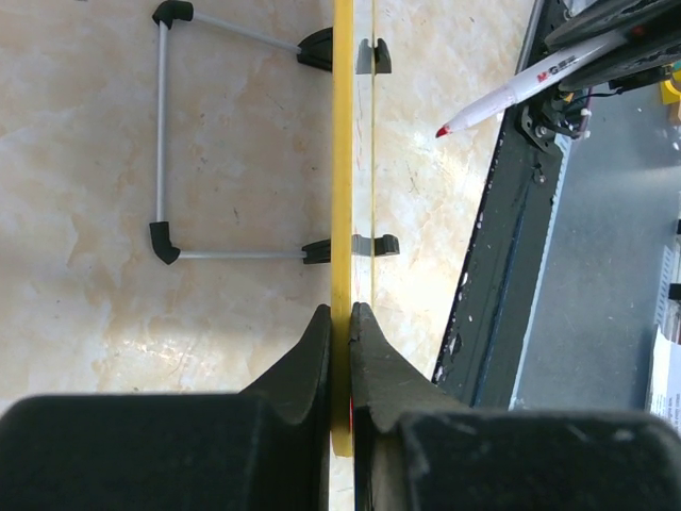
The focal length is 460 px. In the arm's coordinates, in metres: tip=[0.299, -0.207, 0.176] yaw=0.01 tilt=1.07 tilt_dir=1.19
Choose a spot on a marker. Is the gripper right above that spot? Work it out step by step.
Marker: at (566, 61)
Where the gripper would land: (190, 303)
Gap right in the picture ≈ 0.078 m
Gap up in the picture ≈ 0.094 m
Picture right, in the arm's axes = (cos(yaw), sin(yaw)) = (cos(0.01), sin(0.01)) = (1.000, 0.010)
Picture up, in the arm's axes = (-sin(yaw), cos(yaw)) = (-0.010, 1.000)
Move = gap right * picture right + gap up * picture up = 0.078 * (1.000, 0.010) + 0.094 * (-0.010, 1.000) = (0.077, 0.095) m
Target = tip + move = (0.299, -0.207) + (0.077, 0.095) = (0.376, -0.112) m
Length of the move = sqrt(0.077^2 + 0.095^2) = 0.122 m
Lined up (within 0.02 m)? 0.122 >= 0.02, so no
